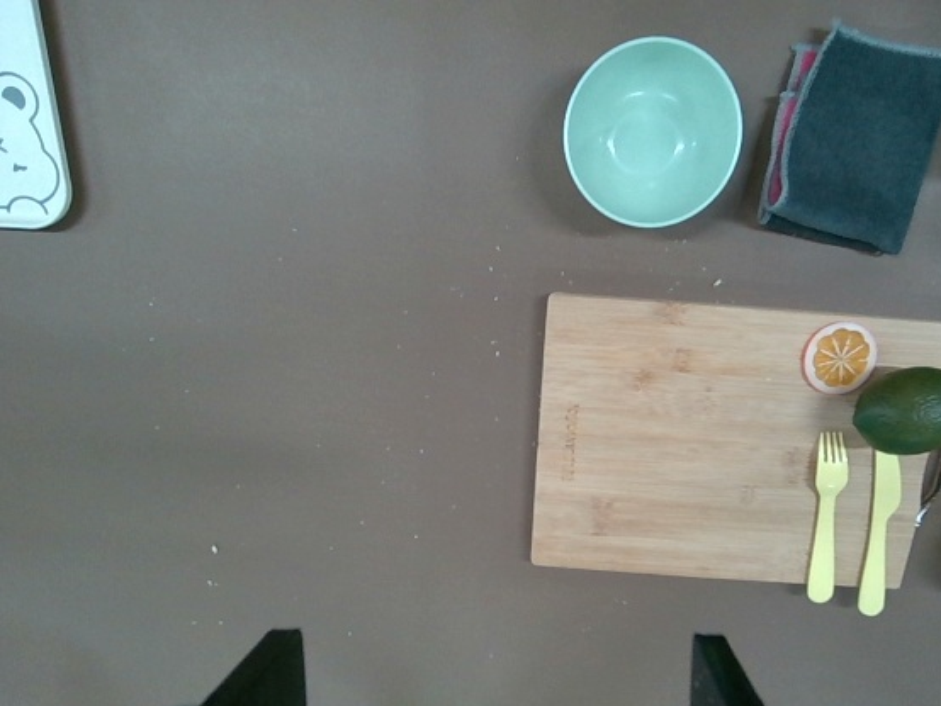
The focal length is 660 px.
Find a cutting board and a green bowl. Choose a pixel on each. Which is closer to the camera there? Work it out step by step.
Cutting board: at (681, 414), depth ≈ 53.5 cm
Green bowl: at (654, 123), depth ≈ 47.3 cm
Compare the depths: 47.3 < 53.5
Answer: green bowl
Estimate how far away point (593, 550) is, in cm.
57.4
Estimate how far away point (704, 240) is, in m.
0.509
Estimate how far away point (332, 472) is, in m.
0.575
